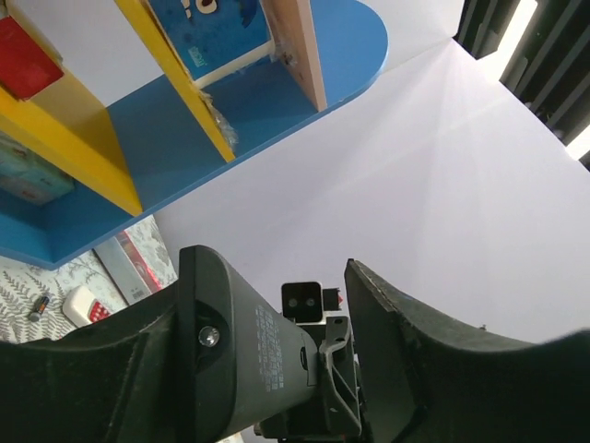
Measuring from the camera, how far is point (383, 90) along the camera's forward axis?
97.5 cm

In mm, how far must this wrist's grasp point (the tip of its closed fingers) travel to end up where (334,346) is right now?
136

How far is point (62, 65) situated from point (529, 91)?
287.6 centimetres

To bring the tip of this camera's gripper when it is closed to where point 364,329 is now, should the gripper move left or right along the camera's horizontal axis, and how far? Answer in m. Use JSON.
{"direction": "right", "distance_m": 0.026}

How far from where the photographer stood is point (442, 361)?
59 millimetres

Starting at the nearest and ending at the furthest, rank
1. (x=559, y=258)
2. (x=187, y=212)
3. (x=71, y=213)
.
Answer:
1. (x=71, y=213)
2. (x=559, y=258)
3. (x=187, y=212)

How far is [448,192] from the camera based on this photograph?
2.793ft

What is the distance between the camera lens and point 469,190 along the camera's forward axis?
2.766 feet

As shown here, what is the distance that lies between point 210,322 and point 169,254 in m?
0.904

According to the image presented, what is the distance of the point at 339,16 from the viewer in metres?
0.497

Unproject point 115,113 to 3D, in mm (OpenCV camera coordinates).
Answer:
(-249, -162, 520)

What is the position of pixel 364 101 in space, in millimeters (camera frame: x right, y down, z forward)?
(208, -332, 974)

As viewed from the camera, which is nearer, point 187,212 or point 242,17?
point 242,17

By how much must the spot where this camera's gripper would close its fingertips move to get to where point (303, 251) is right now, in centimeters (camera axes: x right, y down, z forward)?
(4.0, 4.6, 72.5)

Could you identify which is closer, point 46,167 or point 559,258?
point 46,167

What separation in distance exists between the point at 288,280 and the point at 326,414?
62.3cm

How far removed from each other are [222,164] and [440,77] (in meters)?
0.773

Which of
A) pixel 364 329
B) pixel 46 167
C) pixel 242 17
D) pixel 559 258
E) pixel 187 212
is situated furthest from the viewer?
pixel 187 212

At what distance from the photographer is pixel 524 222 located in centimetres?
79.7

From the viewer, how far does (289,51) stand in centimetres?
38.5

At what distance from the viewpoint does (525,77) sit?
2396mm

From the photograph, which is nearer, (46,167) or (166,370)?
(166,370)

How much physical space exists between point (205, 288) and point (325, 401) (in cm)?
17.3

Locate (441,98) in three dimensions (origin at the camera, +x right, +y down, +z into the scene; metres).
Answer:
(0.400, -0.329, 0.935)

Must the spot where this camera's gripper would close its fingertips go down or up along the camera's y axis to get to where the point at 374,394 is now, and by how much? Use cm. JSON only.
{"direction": "down", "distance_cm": 3.1}

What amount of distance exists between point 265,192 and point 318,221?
0.162m

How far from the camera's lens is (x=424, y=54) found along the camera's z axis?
0.988 meters
